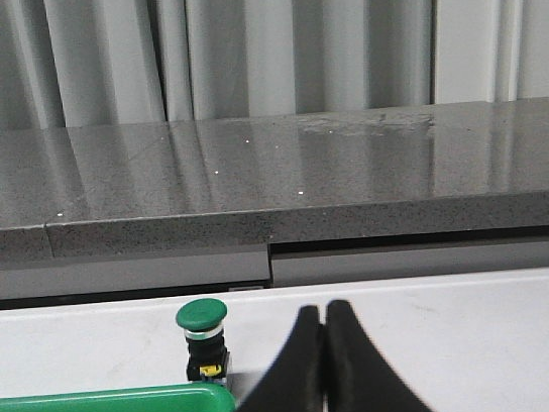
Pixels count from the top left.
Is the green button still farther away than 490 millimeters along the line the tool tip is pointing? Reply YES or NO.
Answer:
NO.
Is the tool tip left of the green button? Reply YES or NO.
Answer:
NO.
